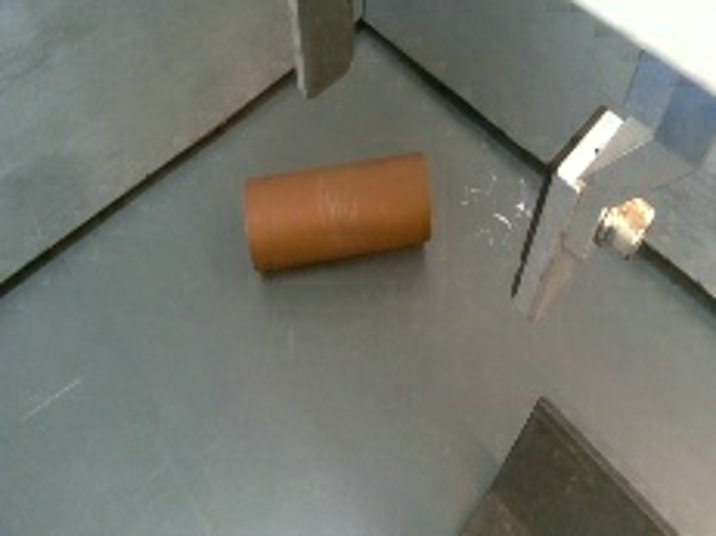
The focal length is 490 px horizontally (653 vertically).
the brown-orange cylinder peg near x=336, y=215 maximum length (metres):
0.10
